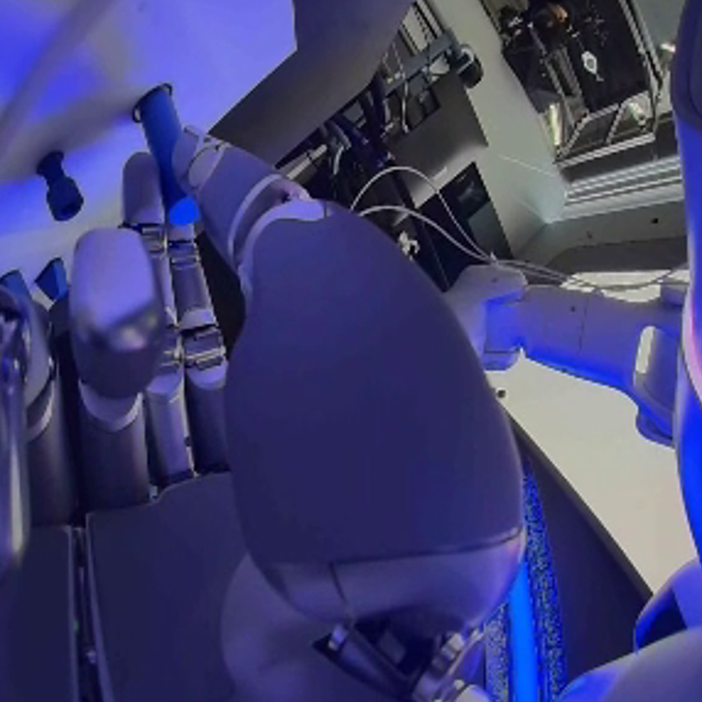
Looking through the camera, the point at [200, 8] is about 87 mm away.
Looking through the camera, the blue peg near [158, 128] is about 100 mm away.
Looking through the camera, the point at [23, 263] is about 116 mm away.
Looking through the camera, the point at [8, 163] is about 61 mm away.
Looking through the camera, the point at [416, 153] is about 1393 mm away.
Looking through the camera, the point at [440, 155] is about 1398 mm away.
